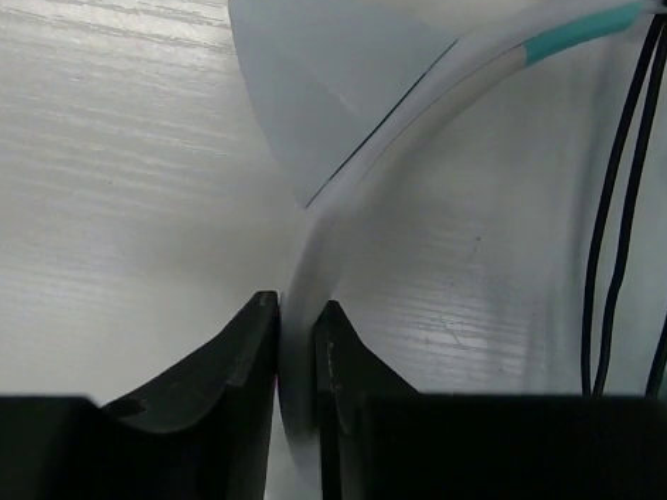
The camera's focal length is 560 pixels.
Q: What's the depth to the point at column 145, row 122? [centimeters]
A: Approx. 15.4cm.
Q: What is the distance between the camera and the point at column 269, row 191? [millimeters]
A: Approx. 162mm.
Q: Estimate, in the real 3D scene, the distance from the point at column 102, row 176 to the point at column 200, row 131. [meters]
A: Approx. 0.031m.
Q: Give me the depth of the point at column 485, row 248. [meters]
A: Approx. 0.173m.
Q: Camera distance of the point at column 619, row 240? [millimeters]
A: Approx. 175mm.
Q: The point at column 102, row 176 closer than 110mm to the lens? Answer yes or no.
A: No.
